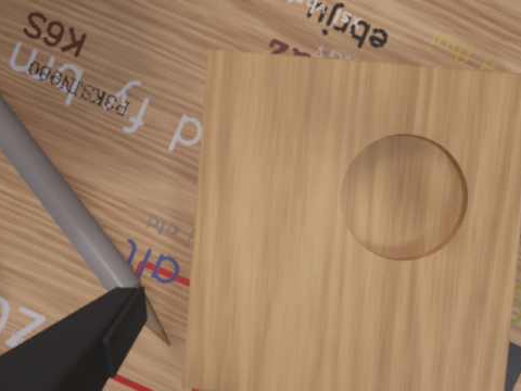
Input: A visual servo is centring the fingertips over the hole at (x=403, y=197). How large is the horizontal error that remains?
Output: 3.8 cm
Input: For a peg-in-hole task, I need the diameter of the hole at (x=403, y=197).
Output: 4.1 cm
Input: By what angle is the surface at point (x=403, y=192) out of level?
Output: 0 degrees
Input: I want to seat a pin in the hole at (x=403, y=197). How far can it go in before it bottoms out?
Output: 0.5 cm
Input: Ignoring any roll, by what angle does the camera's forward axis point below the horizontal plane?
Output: 85 degrees
